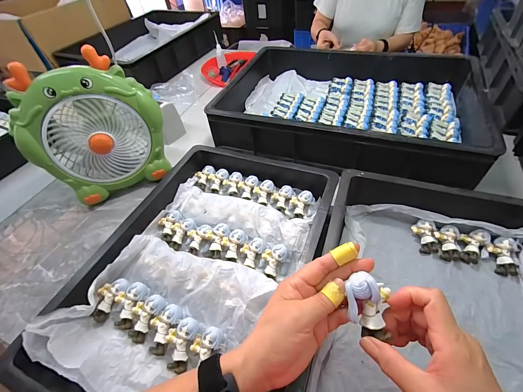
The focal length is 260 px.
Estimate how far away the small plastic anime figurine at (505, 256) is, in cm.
41.0
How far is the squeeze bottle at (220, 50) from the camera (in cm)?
102.9
